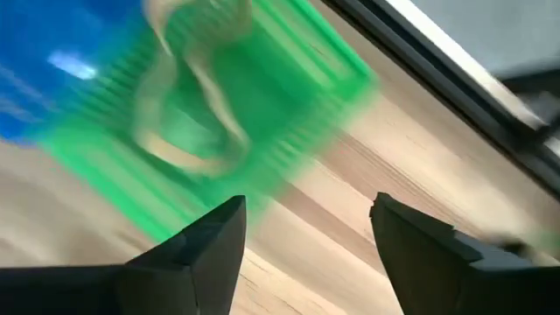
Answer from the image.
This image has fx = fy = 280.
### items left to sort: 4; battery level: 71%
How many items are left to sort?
There are 4 items left to sort.

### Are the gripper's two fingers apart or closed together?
The two fingers are apart, with a gap between them.

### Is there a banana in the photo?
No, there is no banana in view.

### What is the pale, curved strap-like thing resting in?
The green basket.

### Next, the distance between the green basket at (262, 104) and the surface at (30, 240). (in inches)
7.7

